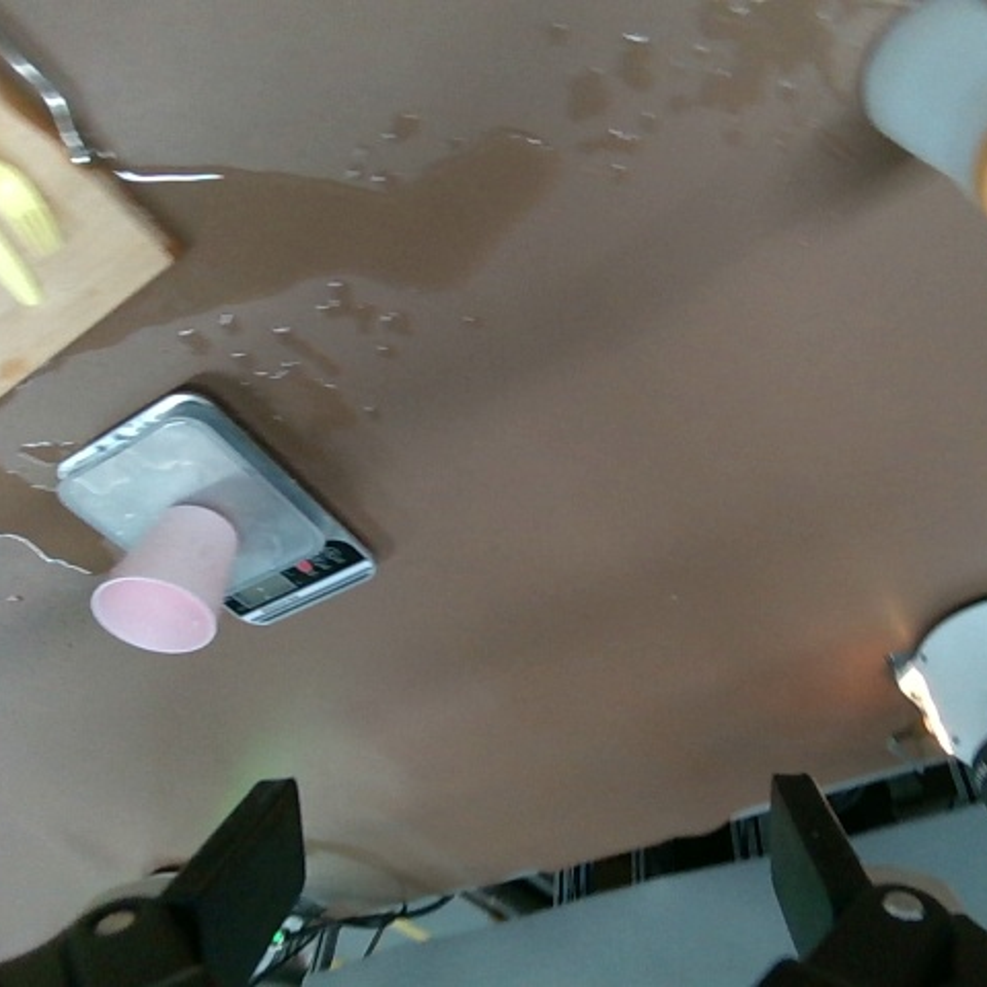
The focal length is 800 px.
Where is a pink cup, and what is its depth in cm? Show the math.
Pixel: (159, 601)
Edges: (128, 643), (232, 526)
Size in the image = √((232 - 128)² + (643 - 526)²) = 157 px
True size ≈ 10.1 cm
Distance from the camera = focal length × true size / size in the image = 800 × 10.1 / 157 = 51.5 cm
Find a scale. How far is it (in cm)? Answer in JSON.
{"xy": [181, 451], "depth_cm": 54.0}
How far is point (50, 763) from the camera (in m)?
0.89
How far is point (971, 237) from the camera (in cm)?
47.6
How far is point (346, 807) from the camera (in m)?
0.94
